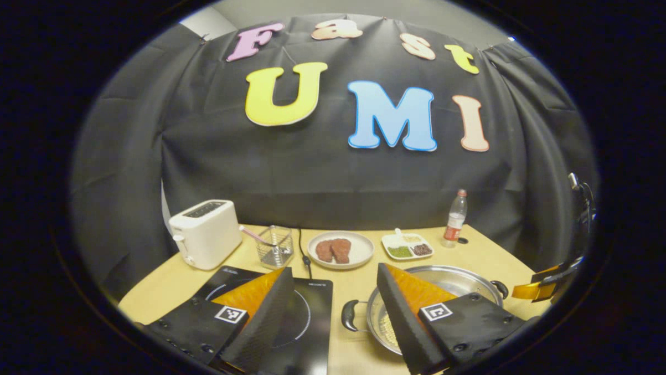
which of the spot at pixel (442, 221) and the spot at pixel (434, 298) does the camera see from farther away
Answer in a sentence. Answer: I think the spot at pixel (442, 221).
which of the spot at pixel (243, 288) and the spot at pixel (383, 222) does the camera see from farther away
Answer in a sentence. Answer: I think the spot at pixel (383, 222).
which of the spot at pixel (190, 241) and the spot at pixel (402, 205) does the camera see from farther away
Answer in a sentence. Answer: I think the spot at pixel (402, 205).
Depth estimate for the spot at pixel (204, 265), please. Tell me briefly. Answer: 36 centimetres from the camera.
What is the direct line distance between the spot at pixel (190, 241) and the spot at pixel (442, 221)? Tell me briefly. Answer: Close to 98 centimetres.
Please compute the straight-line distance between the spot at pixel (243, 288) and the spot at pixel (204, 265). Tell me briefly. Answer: Just about 44 centimetres.
